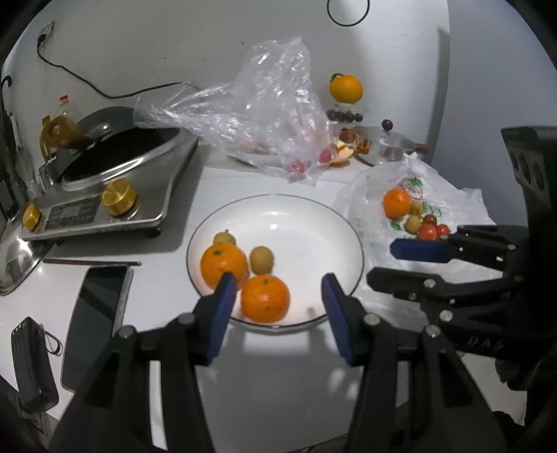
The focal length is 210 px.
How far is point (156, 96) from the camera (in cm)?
33.4
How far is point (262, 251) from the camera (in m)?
0.199
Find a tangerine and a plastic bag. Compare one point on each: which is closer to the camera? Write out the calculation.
Tangerine: at (223, 257), depth ≈ 17.6 cm
Plastic bag: at (267, 118), depth ≈ 33.2 cm
Depths: 17.6 < 33.2
Closer to the camera: tangerine
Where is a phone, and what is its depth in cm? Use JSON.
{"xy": [109, 302], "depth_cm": 16.2}
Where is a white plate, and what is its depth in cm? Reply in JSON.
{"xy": [310, 239], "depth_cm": 24.8}
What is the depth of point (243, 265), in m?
0.184
